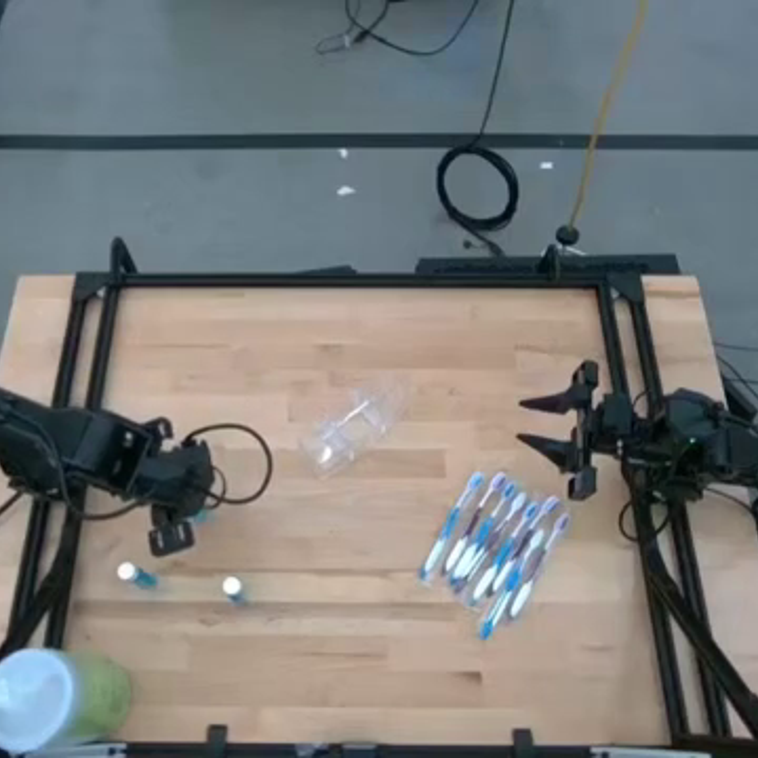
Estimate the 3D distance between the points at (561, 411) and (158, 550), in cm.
55.7
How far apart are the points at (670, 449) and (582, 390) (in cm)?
12.8
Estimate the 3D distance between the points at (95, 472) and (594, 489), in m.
0.58
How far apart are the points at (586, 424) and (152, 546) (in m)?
0.58
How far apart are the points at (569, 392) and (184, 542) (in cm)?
53.1
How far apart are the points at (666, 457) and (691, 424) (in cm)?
9.0
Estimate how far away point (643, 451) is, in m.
0.86
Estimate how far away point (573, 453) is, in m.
0.84
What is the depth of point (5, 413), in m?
0.69
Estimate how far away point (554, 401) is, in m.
0.88
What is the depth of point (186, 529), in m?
0.85
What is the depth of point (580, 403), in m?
0.89
